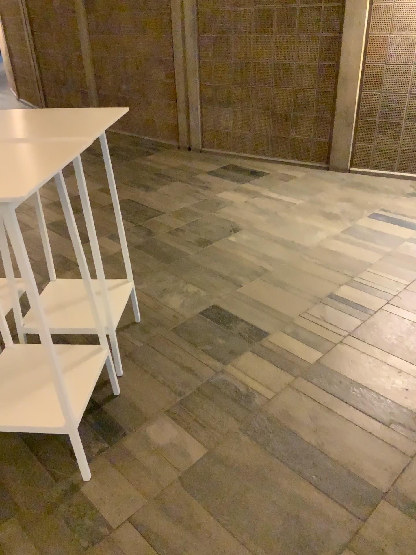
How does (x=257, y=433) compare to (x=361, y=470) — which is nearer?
(x=361, y=470)

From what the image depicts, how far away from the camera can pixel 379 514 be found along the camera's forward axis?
5.32ft

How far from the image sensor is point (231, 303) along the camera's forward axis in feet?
9.30

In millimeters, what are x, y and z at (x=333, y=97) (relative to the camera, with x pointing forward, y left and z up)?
(4680, -1287, 1767)

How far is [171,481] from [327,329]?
1.24 meters

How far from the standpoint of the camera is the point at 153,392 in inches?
86.3

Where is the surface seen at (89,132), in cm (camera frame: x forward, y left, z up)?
(177, 46, 54)

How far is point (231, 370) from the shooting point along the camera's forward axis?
7.58 feet

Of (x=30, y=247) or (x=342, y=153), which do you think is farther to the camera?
(x=342, y=153)

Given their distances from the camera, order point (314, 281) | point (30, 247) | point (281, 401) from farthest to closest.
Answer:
point (314, 281), point (30, 247), point (281, 401)

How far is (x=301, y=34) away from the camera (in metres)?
4.55

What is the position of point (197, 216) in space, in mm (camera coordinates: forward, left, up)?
(4031, 87, 478)

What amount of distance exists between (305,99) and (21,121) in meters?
3.56

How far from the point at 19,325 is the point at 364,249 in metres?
2.46

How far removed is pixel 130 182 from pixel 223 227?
1.55 m

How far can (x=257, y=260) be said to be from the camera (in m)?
3.31

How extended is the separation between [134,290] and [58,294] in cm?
67

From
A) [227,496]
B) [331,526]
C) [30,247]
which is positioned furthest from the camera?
[30,247]

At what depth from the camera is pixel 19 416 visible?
1730mm

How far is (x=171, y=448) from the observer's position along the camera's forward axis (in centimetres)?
190

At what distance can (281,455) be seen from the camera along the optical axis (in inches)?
72.8

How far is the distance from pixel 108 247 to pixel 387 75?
3123mm
